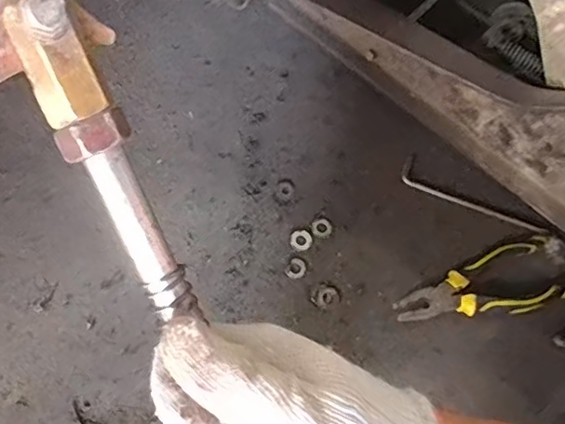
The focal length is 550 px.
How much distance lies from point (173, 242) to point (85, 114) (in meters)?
0.433

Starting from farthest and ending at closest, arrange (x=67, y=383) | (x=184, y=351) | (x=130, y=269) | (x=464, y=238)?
(x=464, y=238), (x=130, y=269), (x=67, y=383), (x=184, y=351)

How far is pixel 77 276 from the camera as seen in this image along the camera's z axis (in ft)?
1.889

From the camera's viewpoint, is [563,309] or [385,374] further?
[563,309]

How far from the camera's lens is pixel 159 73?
68.8 cm

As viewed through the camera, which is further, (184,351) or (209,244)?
(209,244)

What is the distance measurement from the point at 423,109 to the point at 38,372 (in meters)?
0.533

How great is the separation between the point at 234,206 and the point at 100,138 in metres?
0.449

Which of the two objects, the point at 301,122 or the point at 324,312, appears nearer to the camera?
the point at 324,312

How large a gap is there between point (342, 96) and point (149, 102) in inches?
9.40

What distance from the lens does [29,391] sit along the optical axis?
516mm

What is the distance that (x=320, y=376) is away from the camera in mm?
212

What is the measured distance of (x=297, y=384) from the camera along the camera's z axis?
0.205 metres

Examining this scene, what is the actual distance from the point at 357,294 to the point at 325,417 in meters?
0.418

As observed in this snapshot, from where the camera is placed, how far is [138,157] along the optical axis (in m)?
0.627

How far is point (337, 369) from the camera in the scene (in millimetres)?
218

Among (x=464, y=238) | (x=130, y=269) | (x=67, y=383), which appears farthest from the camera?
(x=464, y=238)

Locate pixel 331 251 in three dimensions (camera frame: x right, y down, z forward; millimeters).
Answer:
(53, 45, 627)

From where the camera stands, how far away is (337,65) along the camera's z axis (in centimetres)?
71.9

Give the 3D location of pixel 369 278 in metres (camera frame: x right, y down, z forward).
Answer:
(0.093, 0.074, 0.620)

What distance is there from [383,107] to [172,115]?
0.261 meters

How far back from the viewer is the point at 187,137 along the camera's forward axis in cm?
65.8

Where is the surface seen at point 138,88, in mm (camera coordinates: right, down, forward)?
(-179, -153, 672)
